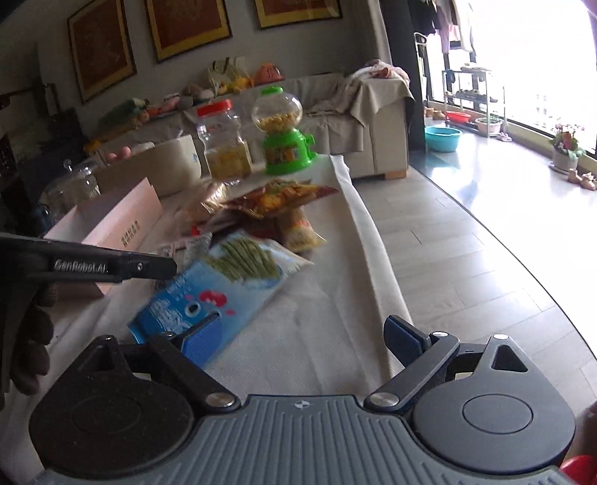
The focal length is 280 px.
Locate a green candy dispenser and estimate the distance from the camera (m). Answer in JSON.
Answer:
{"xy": [284, 138], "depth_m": 0.432}

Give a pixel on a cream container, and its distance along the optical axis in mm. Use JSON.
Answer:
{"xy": [164, 164], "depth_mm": 454}

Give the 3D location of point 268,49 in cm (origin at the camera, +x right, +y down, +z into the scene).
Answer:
(-27.2, -162.0, 177.8)

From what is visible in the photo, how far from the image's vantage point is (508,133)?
7.214ft

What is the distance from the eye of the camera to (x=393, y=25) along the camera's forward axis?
140.5cm

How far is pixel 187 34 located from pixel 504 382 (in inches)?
102.91

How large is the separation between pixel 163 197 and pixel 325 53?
204.8 centimetres

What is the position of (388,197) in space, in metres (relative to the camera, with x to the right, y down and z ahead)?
(0.478, -0.305, 1.476)

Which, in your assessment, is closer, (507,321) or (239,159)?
(239,159)

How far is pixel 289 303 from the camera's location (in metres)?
0.210

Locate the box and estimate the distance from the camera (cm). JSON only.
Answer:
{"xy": [116, 224], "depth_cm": 29.7}

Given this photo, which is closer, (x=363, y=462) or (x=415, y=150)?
(x=363, y=462)

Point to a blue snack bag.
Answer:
(231,276)

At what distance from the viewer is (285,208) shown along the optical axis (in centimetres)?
26.9

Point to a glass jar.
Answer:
(75,187)

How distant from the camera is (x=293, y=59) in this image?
1833 millimetres

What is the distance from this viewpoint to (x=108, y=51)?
1548 millimetres

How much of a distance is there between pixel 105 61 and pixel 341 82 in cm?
215.4

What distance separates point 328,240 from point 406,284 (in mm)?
756

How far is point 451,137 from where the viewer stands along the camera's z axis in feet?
6.418

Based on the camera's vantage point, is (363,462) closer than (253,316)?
Yes

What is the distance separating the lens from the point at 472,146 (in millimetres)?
2097

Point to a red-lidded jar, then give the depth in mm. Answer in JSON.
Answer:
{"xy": [224, 146], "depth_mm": 444}
